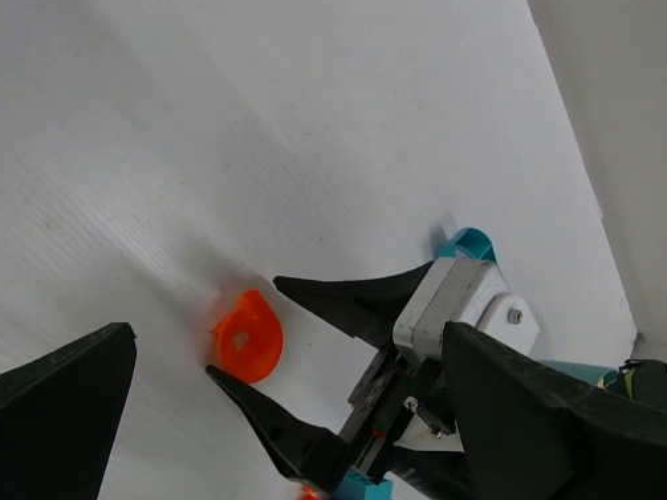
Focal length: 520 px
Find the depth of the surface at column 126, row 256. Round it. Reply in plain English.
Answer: The surface at column 126, row 256 appears at a camera distance of 10in.
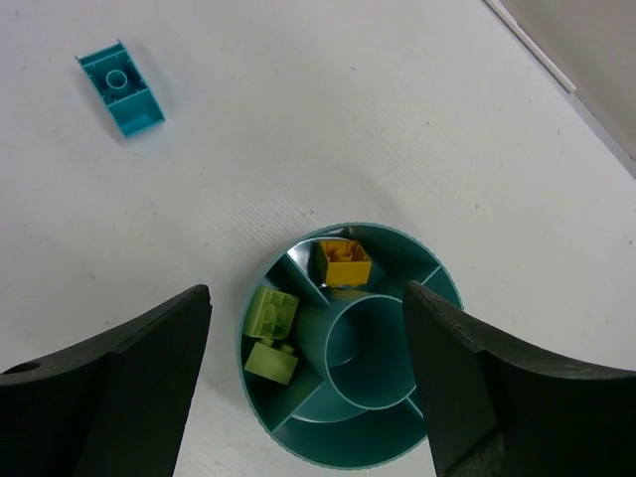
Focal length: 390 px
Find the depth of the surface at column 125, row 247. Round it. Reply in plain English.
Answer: The surface at column 125, row 247 appears at a camera distance of 11in.
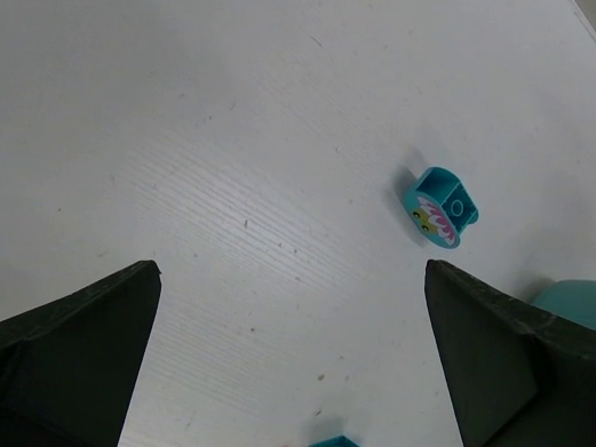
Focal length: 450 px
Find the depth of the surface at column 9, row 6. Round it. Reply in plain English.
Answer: The surface at column 9, row 6 appears at a camera distance of 9in.
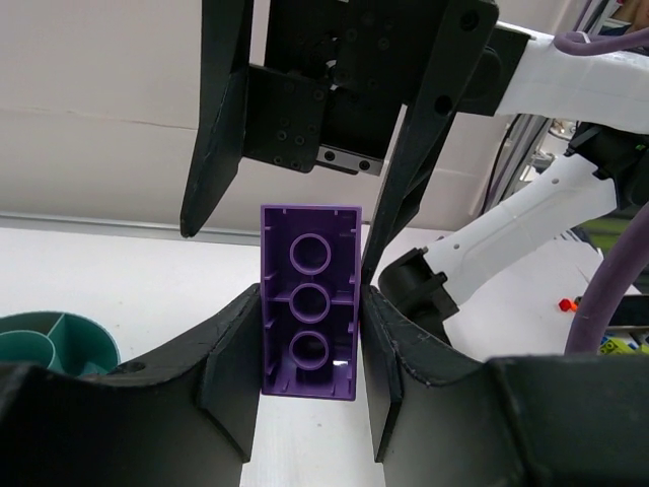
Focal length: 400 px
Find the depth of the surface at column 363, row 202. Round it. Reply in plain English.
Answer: The surface at column 363, row 202 appears at a camera distance of 29in.
